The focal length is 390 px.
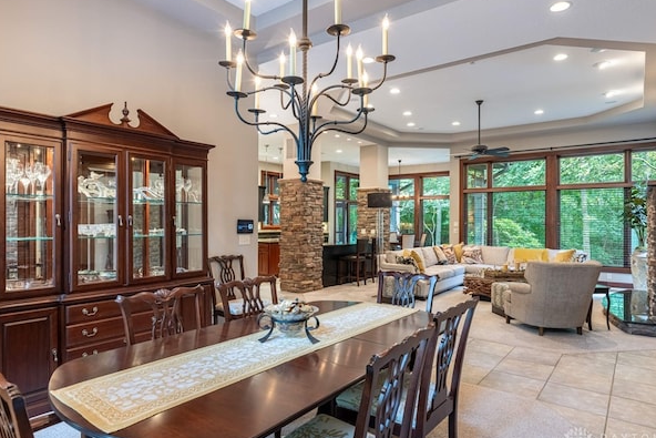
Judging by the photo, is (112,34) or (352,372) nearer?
(352,372)

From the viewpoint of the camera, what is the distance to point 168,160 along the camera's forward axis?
3.23 meters

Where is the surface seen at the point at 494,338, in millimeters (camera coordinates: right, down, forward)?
(1954, 1401, 4586)

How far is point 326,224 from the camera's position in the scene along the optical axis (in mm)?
12781

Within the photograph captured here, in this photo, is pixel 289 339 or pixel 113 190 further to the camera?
pixel 113 190

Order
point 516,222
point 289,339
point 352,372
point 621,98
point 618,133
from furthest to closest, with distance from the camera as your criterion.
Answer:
1. point 516,222
2. point 618,133
3. point 621,98
4. point 289,339
5. point 352,372

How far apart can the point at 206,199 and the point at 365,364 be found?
2374mm

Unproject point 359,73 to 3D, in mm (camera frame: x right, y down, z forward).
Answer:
(189, -865, 2343)

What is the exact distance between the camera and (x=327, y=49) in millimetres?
4228

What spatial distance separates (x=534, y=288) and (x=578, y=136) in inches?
212

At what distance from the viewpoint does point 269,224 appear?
11.4m

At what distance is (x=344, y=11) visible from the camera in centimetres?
337

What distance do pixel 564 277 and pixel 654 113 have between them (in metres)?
4.74

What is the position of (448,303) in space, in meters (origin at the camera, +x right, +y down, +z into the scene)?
(2.02, 1.41, 6.57)

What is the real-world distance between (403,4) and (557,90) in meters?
4.34

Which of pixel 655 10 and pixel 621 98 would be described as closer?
pixel 655 10

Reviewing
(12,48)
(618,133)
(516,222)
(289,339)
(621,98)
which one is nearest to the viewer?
(289,339)

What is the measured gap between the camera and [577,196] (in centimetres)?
864

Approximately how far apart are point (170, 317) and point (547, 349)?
12.7ft

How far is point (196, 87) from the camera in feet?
12.6

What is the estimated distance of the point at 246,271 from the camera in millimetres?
4332

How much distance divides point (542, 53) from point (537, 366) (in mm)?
3704

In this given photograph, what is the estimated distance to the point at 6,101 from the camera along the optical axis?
8.75 ft
